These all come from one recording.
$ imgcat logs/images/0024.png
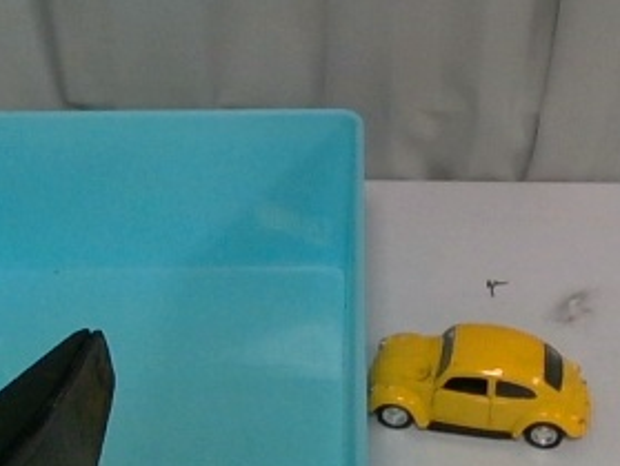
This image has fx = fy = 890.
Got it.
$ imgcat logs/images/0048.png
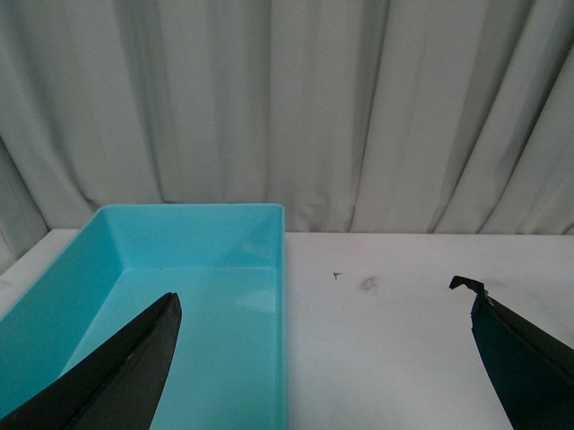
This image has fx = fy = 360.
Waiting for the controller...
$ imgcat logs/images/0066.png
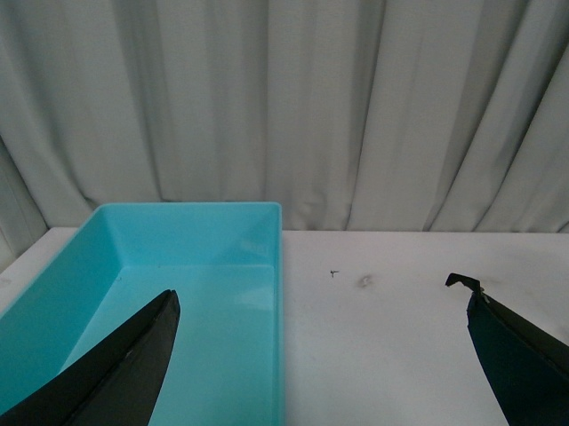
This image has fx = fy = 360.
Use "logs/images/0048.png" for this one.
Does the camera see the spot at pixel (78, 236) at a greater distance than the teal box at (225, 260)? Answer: No.
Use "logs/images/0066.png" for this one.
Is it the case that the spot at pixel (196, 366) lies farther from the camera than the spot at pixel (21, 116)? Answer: No.
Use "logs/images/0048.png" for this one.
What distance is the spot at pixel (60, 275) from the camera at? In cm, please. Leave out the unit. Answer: 38.3
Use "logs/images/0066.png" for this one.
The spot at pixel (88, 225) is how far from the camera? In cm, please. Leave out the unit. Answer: 44.0
